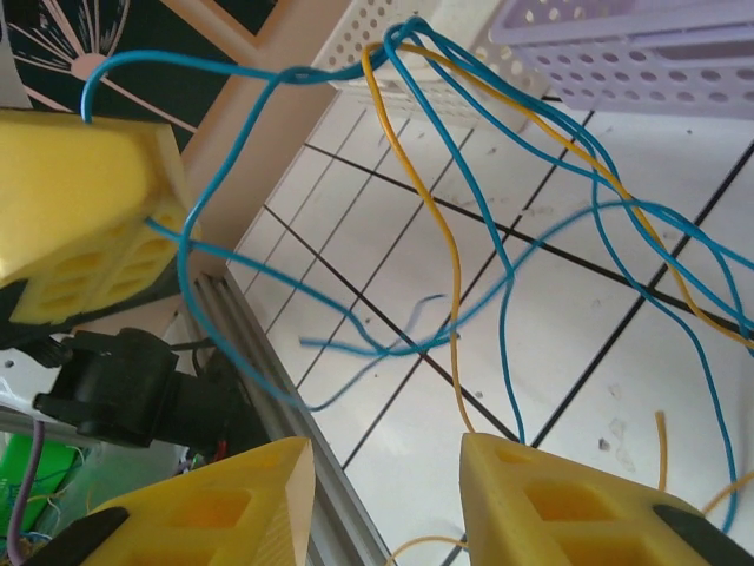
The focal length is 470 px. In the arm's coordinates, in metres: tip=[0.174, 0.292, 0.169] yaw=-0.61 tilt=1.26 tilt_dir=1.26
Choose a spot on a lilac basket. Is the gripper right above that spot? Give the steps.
Lilac basket: at (632, 56)
Spot straight below the gripper: (658, 557)
Error right in the image ≈ 0.084 m, ignoring height (the point only appears left of the landing spot because of the viewpoint)
Error up in the image ≈ 0.196 m
Image right, in the arm's axes = (cos(yaw), sin(yaw)) = (cos(-0.61), sin(-0.61)) = (0.820, -0.573)
Image up, in the arm's axes = (-sin(yaw), cos(yaw)) = (0.573, 0.820)
Move = error right × image right + error up × image up = 0.084 × (0.820, -0.573) + 0.196 × (0.573, 0.820) = (0.181, 0.113) m
Goal = tip + move = (0.174, 0.292) + (0.181, 0.113) = (0.355, 0.405) m
Length of the move = √(0.181² + 0.113²) = 0.213 m
Lined up (within 0.02 m)? 0.213 ≥ 0.02, so no
